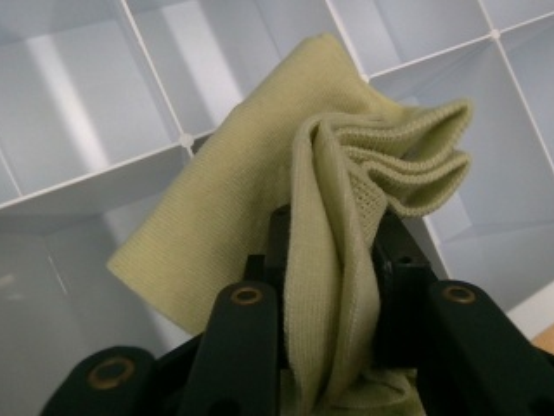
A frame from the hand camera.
<question>So how much further back is point (163, 134) than point (51, 226), then (millimetres)?</question>
<answer>21mm</answer>
<question>Say the depth of point (2, 241). Use millimetres.</question>
<answer>116mm</answer>
<question>What's the distance from my viewpoint to point (54, 99) (millimetres)?</question>
<answer>148mm</answer>
<question>Camera distance of point (130, 338) (millimetres)?</question>
<answer>144mm</answer>
<question>Looking at this photo, what's the depth of point (551, 193) (millimetres)?</question>
<answer>135mm</answer>
<question>Find the depth of point (541, 170). Use millimetres.</question>
<answer>136mm</answer>
